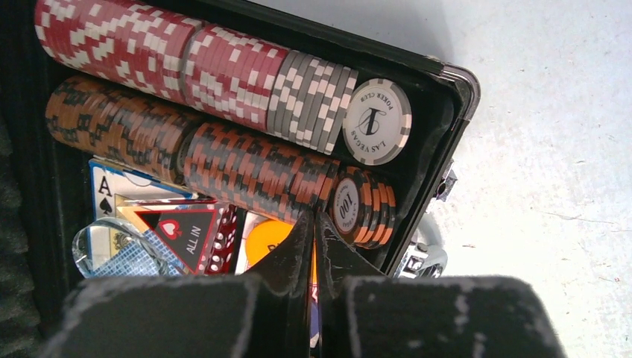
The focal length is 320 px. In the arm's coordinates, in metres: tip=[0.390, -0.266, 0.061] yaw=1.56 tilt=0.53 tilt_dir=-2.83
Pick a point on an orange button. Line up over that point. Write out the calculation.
Orange button: at (267, 238)
Where the gripper would land: (329, 180)
Gap right in the picture ≈ -0.032 m
Gap up in the picture ≈ -0.026 m
Picture right, in the arm's axes = (cos(yaw), sin(yaw)) = (cos(1.56), sin(1.56)) = (0.011, 1.000)
Picture up, in the arm's axes = (-sin(yaw), cos(yaw)) = (-1.000, 0.011)
Move = gap right × picture right + gap up × picture up = -0.032 × (0.011, 1.000) + (-0.026) × (-1.000, 0.011) = (0.026, -0.032) m
Target = tip + move = (0.390, -0.266) + (0.026, -0.032) = (0.416, -0.298) m
Distance to move = √(0.026² + (-0.032)²) = 0.041 m
Already lined up (within 0.02 m)? 0.041 ≥ 0.02, so no
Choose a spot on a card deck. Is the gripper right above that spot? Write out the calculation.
Card deck: at (111, 190)
Where the gripper would land: (329, 180)
Gap right in the picture ≈ -0.129 m
Gap up in the picture ≈ -0.004 m
Picture right, in the arm's axes = (cos(yaw), sin(yaw)) = (cos(1.56), sin(1.56)) = (0.011, 1.000)
Picture up, in the arm's axes = (-sin(yaw), cos(yaw)) = (-1.000, 0.011)
Move = gap right × picture right + gap up × picture up = -0.129 × (0.011, 1.000) + (-0.004) × (-1.000, 0.011) = (0.003, -0.129) m
Target = tip + move = (0.390, -0.266) + (0.003, -0.129) = (0.393, -0.395) m
Distance to move = √(0.003² + (-0.129)²) = 0.129 m
Lined up (within 0.02 m)? 0.129 ≥ 0.02, so no
